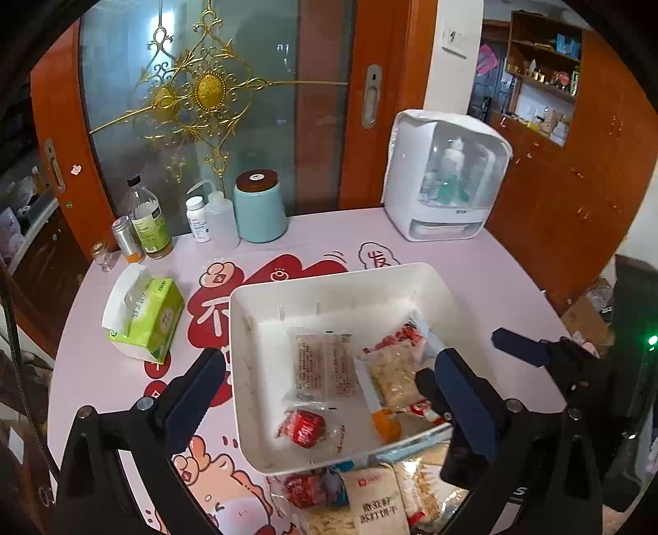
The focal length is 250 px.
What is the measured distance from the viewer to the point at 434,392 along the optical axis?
0.121 metres

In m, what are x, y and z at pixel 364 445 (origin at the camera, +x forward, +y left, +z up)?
(0.265, -0.046, -0.208)

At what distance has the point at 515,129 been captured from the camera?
1.285 m

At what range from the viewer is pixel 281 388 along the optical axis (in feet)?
1.076

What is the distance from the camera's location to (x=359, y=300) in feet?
1.362

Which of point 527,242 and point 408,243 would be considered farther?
point 527,242

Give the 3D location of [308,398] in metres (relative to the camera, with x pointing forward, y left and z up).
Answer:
(0.291, 0.023, -0.150)

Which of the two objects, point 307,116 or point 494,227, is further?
point 494,227

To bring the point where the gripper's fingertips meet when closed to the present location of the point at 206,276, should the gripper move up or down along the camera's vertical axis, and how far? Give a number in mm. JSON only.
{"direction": "up", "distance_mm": 40}

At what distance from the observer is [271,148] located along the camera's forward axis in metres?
0.516

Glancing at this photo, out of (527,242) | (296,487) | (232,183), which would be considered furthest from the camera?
(527,242)

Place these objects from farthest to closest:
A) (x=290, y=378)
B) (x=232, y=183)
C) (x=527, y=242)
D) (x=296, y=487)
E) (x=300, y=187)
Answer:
(x=527, y=242) → (x=300, y=187) → (x=232, y=183) → (x=290, y=378) → (x=296, y=487)

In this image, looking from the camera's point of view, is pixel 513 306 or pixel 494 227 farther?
pixel 494 227

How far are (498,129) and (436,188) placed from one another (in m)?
1.833

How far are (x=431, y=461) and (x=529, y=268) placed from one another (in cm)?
198.8

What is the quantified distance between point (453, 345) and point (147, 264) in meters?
0.633

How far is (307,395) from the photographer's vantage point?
29.1 cm

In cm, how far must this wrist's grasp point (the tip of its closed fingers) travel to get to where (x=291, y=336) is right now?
26.7

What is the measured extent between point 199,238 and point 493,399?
0.587 meters

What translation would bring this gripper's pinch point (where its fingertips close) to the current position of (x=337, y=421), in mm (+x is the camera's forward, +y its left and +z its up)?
(154, -14, -145)

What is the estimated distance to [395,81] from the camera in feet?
1.411

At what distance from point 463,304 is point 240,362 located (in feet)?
1.361

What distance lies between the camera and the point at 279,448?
0.267 metres

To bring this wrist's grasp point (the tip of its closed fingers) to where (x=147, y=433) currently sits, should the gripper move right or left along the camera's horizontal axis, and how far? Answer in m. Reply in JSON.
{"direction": "left", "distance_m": 0.055}

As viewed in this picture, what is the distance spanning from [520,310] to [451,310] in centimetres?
27.1

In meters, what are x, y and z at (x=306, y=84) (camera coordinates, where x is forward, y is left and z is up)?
(0.423, 0.044, 0.415)

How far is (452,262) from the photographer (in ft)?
1.754
